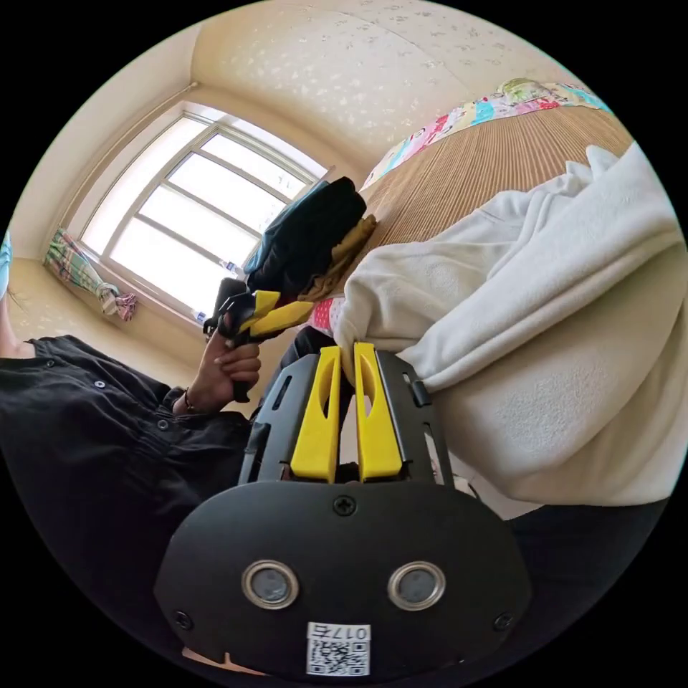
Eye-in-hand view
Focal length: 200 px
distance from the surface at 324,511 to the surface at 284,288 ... 0.657 meters
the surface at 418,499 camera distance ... 0.044 meters
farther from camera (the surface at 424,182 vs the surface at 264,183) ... the surface at 264,183
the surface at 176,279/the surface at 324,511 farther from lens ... the surface at 176,279
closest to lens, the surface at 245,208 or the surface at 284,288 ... the surface at 284,288
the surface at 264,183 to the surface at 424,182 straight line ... 1.833 meters
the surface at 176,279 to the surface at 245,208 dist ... 0.905 meters
